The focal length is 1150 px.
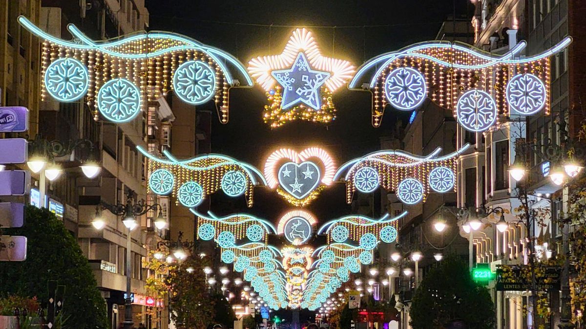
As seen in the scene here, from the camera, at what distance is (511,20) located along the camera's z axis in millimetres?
57188

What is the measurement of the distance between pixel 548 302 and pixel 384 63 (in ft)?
30.1

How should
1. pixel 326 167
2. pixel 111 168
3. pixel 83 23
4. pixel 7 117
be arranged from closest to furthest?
pixel 7 117, pixel 326 167, pixel 83 23, pixel 111 168

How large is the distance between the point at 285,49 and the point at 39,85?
19.9 meters

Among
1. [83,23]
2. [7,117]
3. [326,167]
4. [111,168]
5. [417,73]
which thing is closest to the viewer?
[7,117]

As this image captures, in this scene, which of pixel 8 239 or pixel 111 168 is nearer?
pixel 8 239

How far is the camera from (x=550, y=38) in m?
48.0

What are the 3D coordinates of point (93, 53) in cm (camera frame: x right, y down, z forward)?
(-531, -296, 3048)

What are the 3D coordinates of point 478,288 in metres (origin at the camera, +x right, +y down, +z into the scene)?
(7.66, 5.13, 47.34)

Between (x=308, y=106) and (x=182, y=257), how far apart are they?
3116cm

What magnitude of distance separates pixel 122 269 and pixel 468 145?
106 ft

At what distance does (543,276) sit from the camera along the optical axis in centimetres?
2978

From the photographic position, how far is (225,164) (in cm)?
4306

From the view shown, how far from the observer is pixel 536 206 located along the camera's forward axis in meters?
51.3

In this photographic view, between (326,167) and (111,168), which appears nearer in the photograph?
(326,167)

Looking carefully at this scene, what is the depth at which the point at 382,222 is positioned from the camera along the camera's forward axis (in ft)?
209

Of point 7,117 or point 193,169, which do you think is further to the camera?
point 193,169

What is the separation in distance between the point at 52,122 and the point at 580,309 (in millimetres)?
25191

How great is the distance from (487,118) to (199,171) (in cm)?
2150

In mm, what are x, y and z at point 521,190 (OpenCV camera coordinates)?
(5956, 675, 29891)

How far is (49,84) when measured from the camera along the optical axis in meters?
24.3

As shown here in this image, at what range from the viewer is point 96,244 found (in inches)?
2584

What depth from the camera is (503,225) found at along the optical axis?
37250 mm
